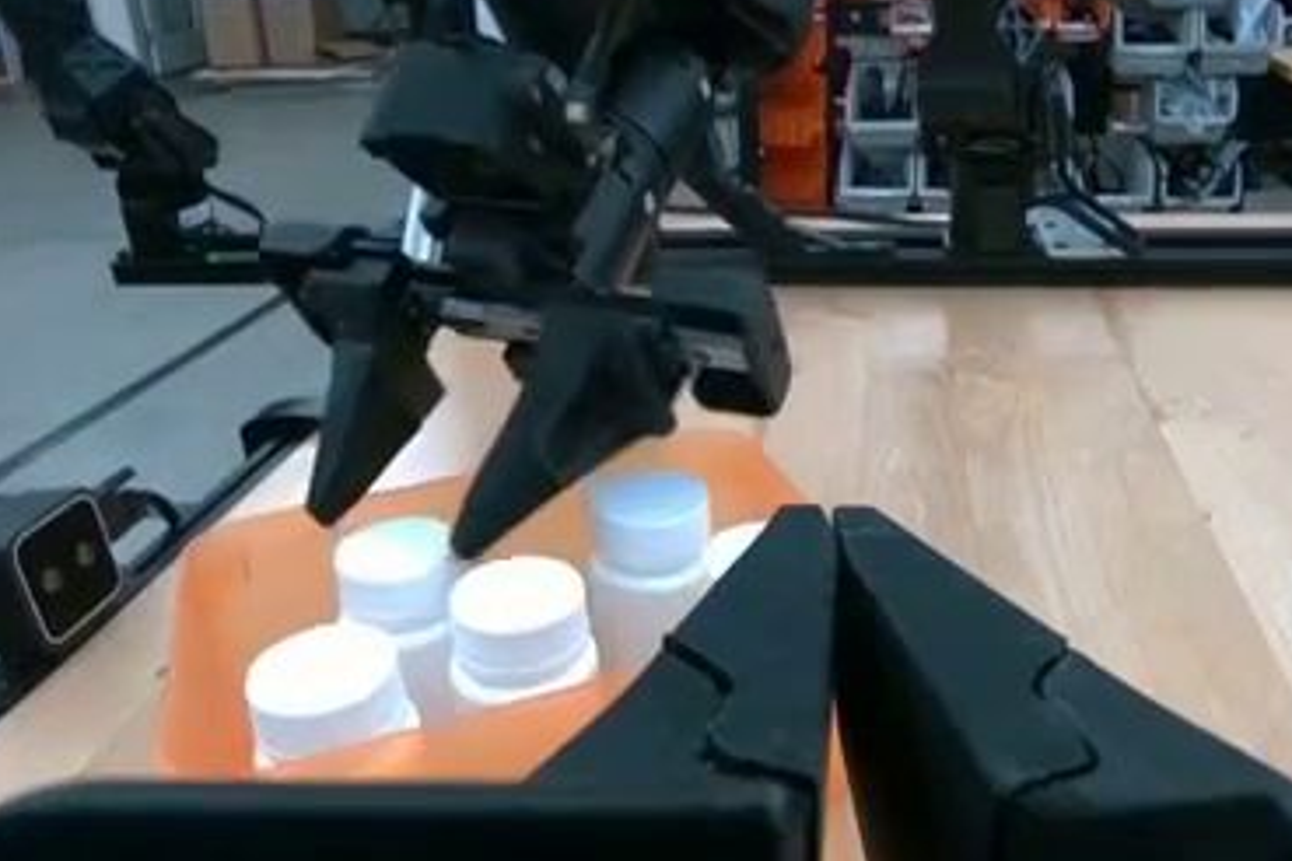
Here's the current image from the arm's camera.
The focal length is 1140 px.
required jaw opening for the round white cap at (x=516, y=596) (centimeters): 4
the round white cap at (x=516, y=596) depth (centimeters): 31
